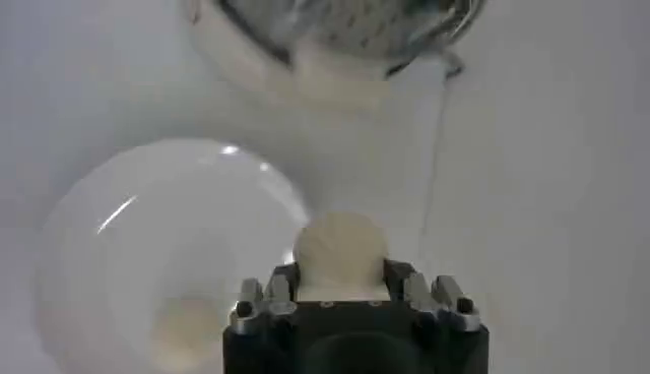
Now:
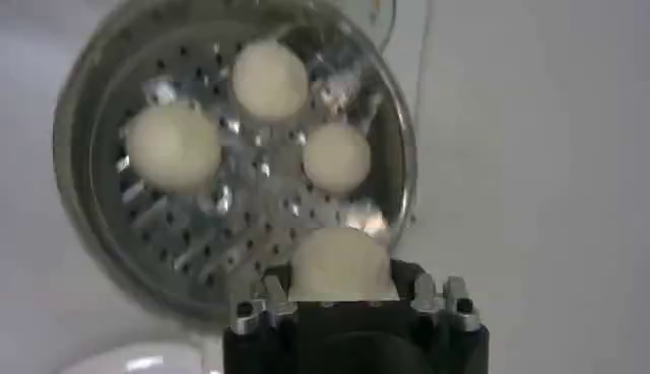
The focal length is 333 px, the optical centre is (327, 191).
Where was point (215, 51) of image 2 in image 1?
out of view
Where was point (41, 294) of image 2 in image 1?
[102, 83]
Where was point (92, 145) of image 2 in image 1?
out of view
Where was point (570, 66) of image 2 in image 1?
out of view
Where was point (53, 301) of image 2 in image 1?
[114, 93]
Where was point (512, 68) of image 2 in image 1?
out of view
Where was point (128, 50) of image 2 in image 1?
out of view
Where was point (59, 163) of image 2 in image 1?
out of view
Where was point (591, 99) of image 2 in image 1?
out of view
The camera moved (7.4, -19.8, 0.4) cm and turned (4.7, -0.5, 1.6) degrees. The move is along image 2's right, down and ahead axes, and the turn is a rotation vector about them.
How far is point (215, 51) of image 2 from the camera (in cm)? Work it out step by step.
In image 1: out of view, so can't triangulate
Depth: about 32.6 cm
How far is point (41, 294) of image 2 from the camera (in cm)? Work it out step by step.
In image 1: (102, 83)
Lens distortion: small
Without the rotation = (102, 83) rotated by (-4.7, 0.5, -1.6) degrees = (109, 119)
Shift in y = 119 - 294 = -175 px
Pixels from centre = 119 - 191 = -72 px
Depth = (focal length * move down - pixels from centre * move ahead) / shift = (333 * (-19.8) - (-72) * 0.4) / (-175) = (-6593.4 - (-28.8)) / (-175) = -6564.6 / (-175) = 37.5 cm
